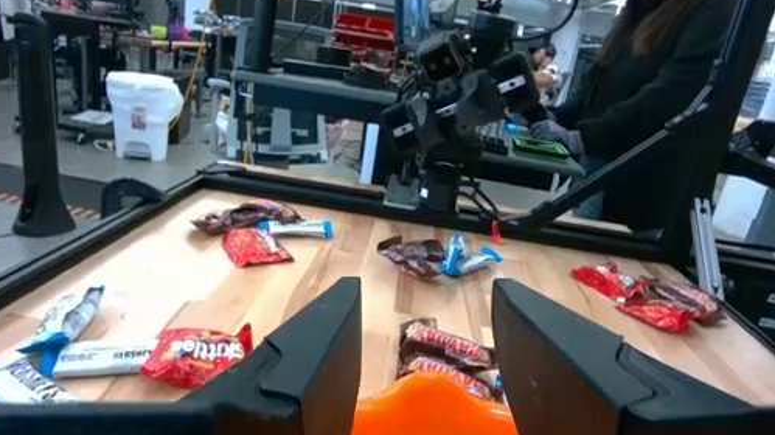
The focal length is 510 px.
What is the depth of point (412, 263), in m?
0.57
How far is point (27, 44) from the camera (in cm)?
218.4
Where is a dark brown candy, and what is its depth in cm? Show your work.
Pixel: (243, 216)
Opposite edges: (195, 223), (291, 208)
Size in pixels = sqrt((291 - 195)**2 + (223 - 208)**2) = 97 px
Actual size ~ 12.6 cm
Distance from the camera = focal length * actual size / size in pixels = 510 * 12.6 / 97 = 66.2 cm
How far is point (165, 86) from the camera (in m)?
3.66
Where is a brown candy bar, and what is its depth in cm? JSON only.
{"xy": [426, 341], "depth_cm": 41.4}
